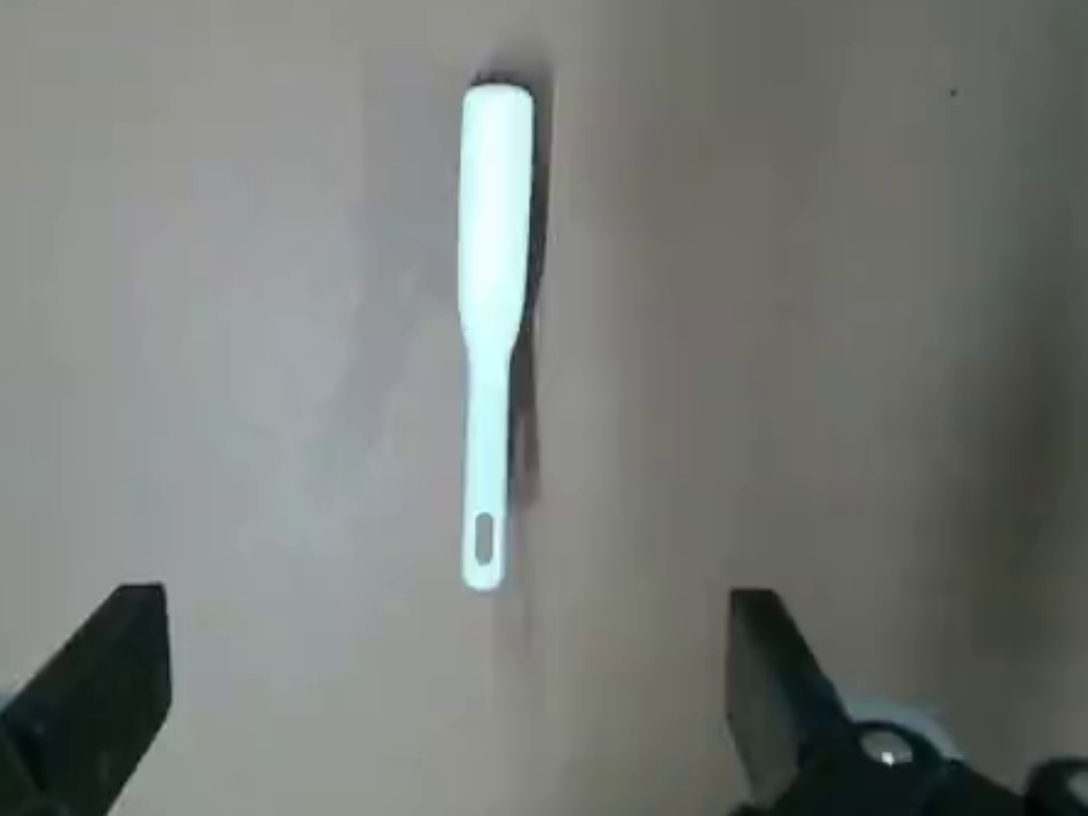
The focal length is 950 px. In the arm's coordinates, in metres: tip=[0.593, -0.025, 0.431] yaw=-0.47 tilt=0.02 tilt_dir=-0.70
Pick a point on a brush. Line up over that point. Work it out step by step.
Brush: at (496, 219)
Where the gripper would land: (487, 296)
Offset right in the picture ~ 0.006 m
Offset up in the picture ~ 0.043 m
Picture right, in the arm's axes = (cos(yaw), sin(yaw)) = (cos(-0.47), sin(-0.47)) = (0.892, -0.453)
Picture up, in the arm's axes = (-sin(yaw), cos(yaw)) = (0.453, 0.892)
Move = offset right * picture right + offset up * picture up = 0.006 * (0.892, -0.453) + 0.043 * (0.453, 0.892) = (0.025, 0.036) m
New position = tip + move = (0.593, -0.025) + (0.025, 0.036) = (0.618, 0.011) m
Distance to move = sqrt(0.025**2 + 0.036**2) = 0.044 m
Lined up before the move (within 0.02 m)? 0.044 >= 0.02, so no
